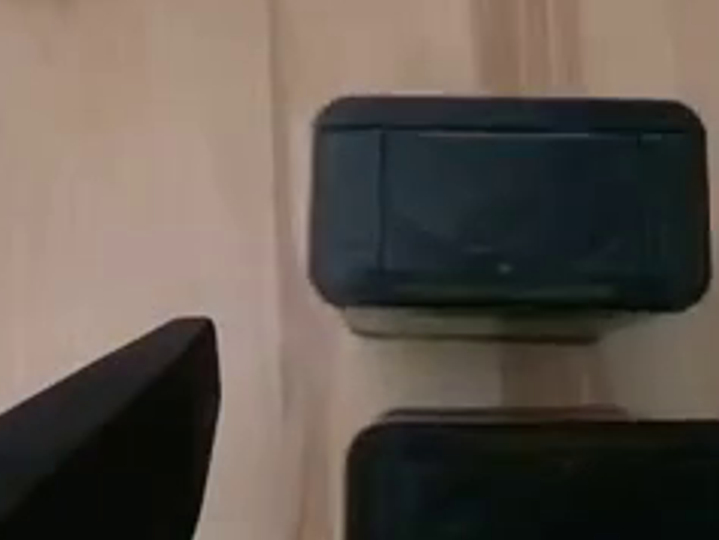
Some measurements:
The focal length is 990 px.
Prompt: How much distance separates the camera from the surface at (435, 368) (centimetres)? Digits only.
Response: 21.5

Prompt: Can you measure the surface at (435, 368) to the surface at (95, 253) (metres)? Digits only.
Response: 0.080

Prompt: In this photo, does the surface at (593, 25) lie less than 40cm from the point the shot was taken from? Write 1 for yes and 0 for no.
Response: 1

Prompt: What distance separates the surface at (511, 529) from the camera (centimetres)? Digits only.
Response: 12.9

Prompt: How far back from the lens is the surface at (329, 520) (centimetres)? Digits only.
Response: 21.2

